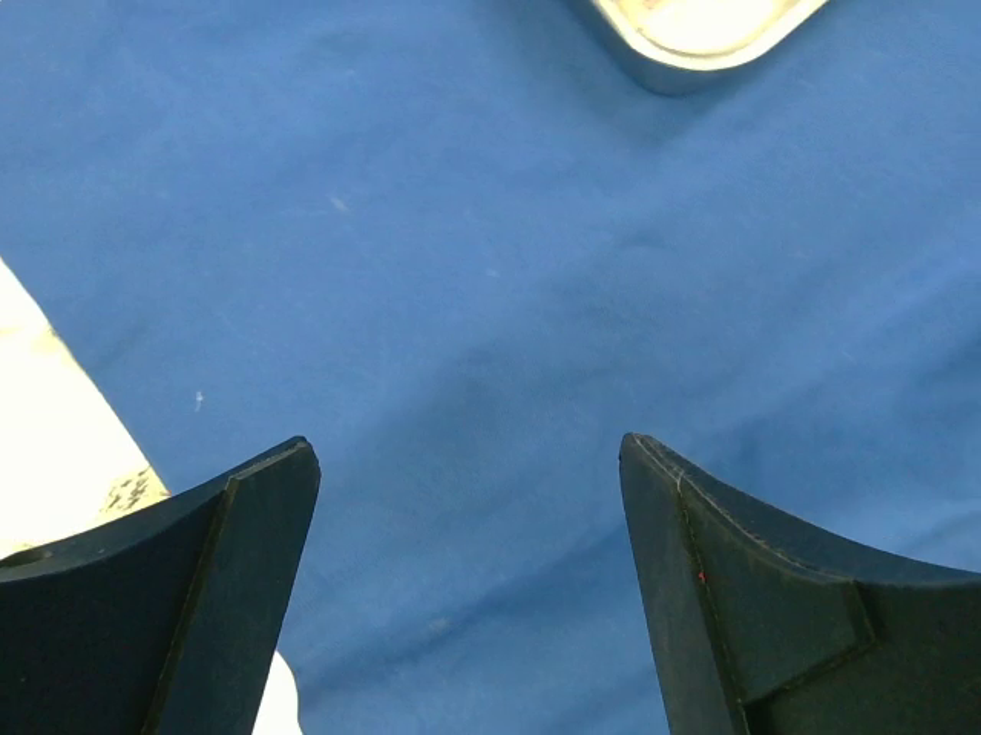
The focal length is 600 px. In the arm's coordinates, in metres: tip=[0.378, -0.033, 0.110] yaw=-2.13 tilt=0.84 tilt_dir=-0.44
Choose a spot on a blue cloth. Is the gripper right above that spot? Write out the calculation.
Blue cloth: pixel (400, 233)
Where the gripper would land: (505, 413)
Gap right in the picture ≈ -0.041 m
Gap up in the picture ≈ 0.071 m
Picture right, in the arm's axes = (cos(yaw), sin(yaw)) = (cos(-2.13), sin(-2.13)) = (-0.531, -0.848)
Picture up, in the arm's axes = (-sin(yaw), cos(yaw)) = (0.848, -0.531)
Move = gap right × picture right + gap up × picture up = -0.041 × (-0.531, -0.848) + 0.071 × (0.848, -0.531) = (0.082, -0.003) m
New position = tip + move = (0.378, -0.033) + (0.082, -0.003) = (0.460, -0.036) m
Length of the move = √(0.082² + (-0.003)²) = 0.082 m
Lined up (within 0.02 m)? 0.082 ≥ 0.02, so no
